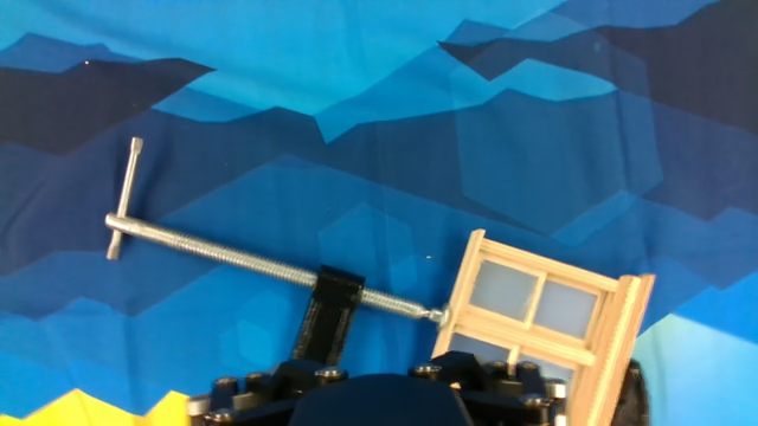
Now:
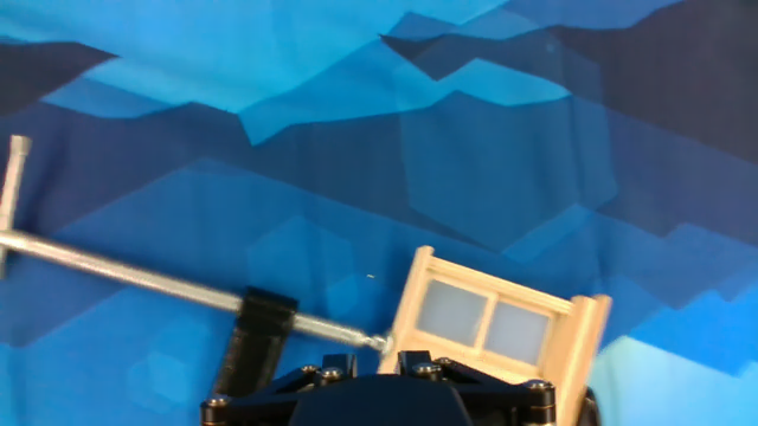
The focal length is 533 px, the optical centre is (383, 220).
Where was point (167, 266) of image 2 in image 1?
[254, 247]
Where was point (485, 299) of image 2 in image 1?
[534, 278]
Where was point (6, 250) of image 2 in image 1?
[121, 234]
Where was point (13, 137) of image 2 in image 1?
[133, 139]
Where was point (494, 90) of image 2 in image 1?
[542, 87]
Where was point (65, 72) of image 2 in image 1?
[170, 83]
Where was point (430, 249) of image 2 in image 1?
[483, 232]
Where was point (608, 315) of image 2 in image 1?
[652, 292]
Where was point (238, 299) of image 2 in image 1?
[313, 276]
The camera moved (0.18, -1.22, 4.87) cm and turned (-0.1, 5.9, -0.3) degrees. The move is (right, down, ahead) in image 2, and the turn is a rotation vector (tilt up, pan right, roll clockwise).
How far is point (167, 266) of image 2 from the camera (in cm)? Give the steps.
Same point in image 1: (254, 247)
Lens distortion: small
Corrected for the turn = (254, 247) rotated by (0.1, -5.9, 0.3) degrees = (194, 246)
Parallax in x = 194 - 167 = 27 px
Pixels from centre = 194 - 383 = -189 px
Depth = (focal length * move right - pixels from centre * move ahead) / parallax = (533 * 0.18 - (-189) * 4.87) / 27 = (95.94 - (-920.43)) / 27 = 1016.37 / 27 = 37.6 cm
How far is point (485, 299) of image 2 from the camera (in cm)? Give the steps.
Same point in image 1: (534, 278)
Lens distortion: small
Corrected for the turn = (534, 278) rotated by (0.1, -5.9, 0.3) degrees = (476, 276)
Parallax in y = 276 - 299 = -23 px
Pixels from centre = 276 - 220 = 56 px
Depth = (focal length * move down - pixels from centre * move ahead) / parallax = (533 * (-1.22) - 56 * 4.87) / (-23) = (-650.26 - 272.72) / (-23) = -922.98 / (-23) = 40.1 cm
